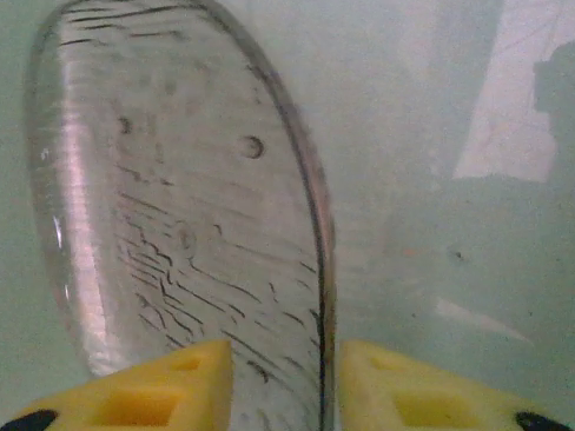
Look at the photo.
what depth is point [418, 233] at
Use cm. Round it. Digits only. 11
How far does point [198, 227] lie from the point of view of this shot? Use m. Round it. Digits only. 0.15
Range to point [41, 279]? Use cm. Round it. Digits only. 18
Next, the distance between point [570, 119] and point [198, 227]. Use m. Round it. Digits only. 0.10
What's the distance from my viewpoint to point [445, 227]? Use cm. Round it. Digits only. 11
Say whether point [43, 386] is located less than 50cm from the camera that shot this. yes
